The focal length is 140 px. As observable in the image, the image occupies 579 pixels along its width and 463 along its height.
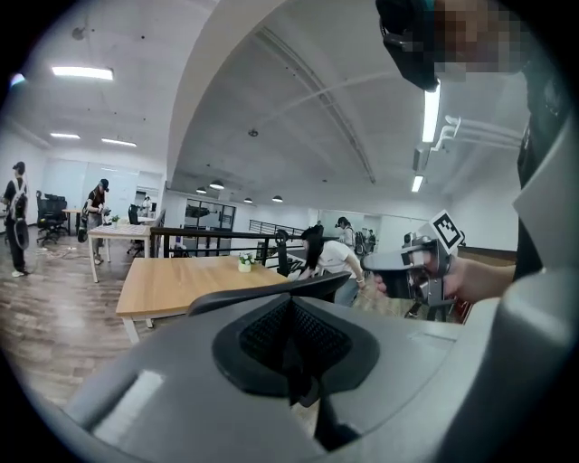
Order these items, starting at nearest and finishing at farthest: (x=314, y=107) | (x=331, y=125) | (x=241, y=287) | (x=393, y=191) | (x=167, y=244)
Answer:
(x=241, y=287) < (x=167, y=244) < (x=314, y=107) < (x=331, y=125) < (x=393, y=191)

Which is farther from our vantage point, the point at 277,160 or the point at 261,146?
the point at 277,160

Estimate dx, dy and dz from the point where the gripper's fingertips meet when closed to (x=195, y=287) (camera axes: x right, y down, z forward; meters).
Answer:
(-0.641, 0.334, 0.660)

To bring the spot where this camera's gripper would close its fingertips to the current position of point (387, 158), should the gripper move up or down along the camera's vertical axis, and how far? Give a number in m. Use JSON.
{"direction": "up", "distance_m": 2.052}

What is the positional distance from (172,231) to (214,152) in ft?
13.427

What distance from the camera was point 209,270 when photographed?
106.1 cm

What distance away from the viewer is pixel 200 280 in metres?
0.865

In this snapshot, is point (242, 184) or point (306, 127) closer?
point (306, 127)

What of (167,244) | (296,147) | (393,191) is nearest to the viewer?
(167,244)

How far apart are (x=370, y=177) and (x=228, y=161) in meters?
5.332

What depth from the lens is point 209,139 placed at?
3.282 metres

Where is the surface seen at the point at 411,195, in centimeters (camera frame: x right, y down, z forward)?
(452.3, -126.9, 401.9)

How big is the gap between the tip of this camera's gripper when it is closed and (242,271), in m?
1.205

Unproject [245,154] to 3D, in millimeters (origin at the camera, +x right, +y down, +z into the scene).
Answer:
(-1502, -2562, 4145)

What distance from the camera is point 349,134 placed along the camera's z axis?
2465 millimetres

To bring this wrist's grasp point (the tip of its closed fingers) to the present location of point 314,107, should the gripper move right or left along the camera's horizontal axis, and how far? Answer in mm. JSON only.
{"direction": "right", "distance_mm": 453}

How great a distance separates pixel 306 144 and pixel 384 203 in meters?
3.725

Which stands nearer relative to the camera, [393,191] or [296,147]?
[296,147]

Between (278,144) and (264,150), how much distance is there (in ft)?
1.910

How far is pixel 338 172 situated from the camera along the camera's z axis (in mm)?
4813

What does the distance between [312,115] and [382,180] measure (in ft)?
12.797

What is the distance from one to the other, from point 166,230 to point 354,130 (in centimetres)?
372.9

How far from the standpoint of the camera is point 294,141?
3338mm

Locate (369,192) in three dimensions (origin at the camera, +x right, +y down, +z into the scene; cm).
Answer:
(319.7, -151.2, 492.3)

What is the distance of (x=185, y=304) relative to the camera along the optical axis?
58.0cm

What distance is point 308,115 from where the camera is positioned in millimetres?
2291

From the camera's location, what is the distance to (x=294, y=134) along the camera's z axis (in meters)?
3.018
